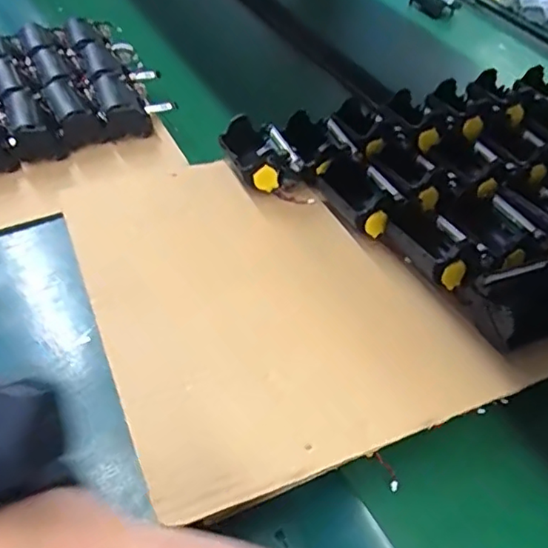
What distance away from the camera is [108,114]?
0.563 meters

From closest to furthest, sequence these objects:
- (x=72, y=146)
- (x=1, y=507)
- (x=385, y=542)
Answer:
(x=1, y=507) → (x=385, y=542) → (x=72, y=146)

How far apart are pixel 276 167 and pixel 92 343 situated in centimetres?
20.0

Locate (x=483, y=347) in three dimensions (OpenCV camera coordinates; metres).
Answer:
(0.145, 0.051, 0.389)

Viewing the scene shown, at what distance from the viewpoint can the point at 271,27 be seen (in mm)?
1156

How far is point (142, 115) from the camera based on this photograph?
0.576 m

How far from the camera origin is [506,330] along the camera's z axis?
0.371 metres

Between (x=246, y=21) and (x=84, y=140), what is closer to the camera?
(x=84, y=140)

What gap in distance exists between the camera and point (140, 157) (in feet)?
1.896

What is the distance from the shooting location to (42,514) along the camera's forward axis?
0.677ft

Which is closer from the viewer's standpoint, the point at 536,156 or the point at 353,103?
the point at 536,156

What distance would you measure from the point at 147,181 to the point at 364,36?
76.7 centimetres

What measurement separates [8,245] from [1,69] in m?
0.207

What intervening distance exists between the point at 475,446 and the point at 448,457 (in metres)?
0.024

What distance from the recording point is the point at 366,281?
1.438 ft

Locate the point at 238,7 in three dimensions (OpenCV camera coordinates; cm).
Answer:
(-7.1, -52.8, 114.0)

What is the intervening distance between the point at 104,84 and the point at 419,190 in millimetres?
340

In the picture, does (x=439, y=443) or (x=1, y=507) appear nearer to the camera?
(x=1, y=507)

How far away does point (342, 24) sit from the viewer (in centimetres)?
112.6

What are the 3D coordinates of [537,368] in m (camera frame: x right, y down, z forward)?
(0.179, 0.064, 0.382)

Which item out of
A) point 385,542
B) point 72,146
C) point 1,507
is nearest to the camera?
point 1,507

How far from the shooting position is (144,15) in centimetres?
105.9

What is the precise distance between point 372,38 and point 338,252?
78.9cm
